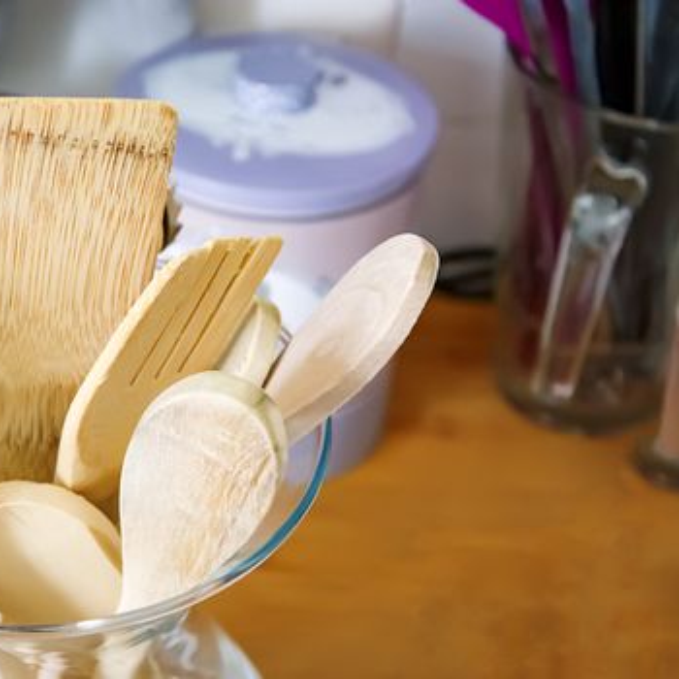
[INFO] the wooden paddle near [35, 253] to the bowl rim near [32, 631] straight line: 0.124m
